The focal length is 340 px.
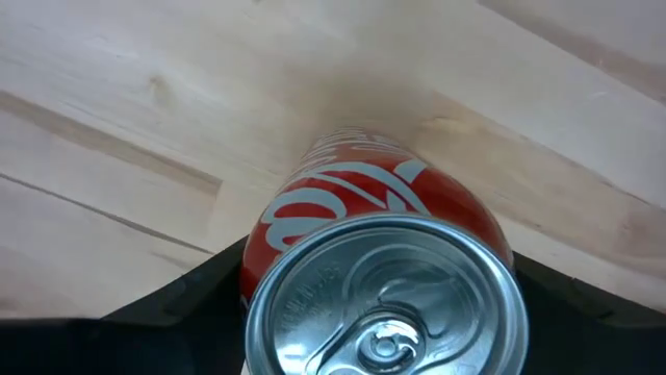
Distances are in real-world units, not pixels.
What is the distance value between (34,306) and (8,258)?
34 millimetres

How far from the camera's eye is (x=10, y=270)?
0.20 m

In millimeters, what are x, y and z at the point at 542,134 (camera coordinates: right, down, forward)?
(109, -30, 177)

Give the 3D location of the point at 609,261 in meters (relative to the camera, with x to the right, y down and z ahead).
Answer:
(0.169, 0.044, 0.207)

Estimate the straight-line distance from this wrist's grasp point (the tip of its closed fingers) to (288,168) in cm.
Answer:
8.6

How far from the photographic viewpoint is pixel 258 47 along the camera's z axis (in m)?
0.16

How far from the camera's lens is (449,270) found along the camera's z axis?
0.223 feet

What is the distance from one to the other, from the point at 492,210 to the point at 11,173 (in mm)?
267

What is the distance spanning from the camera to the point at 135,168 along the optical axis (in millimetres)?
181

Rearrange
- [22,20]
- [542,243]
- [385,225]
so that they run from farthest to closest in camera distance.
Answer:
[542,243], [22,20], [385,225]

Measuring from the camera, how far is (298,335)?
2.70 inches

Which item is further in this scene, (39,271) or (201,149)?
(39,271)

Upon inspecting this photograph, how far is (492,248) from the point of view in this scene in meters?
0.07

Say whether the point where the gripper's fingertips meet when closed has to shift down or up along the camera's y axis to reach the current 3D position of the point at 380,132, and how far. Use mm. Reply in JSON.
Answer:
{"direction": "up", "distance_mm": 49}

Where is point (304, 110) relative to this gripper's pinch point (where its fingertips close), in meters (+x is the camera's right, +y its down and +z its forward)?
(-0.026, -0.060, 0.062)

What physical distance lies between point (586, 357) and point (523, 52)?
14.9 cm

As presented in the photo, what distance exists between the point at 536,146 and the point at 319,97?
0.12 m

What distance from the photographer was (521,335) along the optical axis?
0.249ft

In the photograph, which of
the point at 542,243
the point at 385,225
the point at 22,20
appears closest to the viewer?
the point at 385,225

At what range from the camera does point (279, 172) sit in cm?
18.2

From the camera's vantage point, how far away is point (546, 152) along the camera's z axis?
180 mm

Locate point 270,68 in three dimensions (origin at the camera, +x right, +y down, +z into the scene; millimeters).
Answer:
(-33, -60, 165)

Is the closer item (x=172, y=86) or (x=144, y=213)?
(x=172, y=86)

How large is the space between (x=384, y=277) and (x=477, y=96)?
0.447 feet

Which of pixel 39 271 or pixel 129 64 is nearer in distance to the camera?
pixel 129 64

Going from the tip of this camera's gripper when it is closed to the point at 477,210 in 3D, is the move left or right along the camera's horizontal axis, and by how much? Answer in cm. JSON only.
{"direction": "right", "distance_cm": 2.1}

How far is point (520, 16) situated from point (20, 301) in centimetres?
32.6
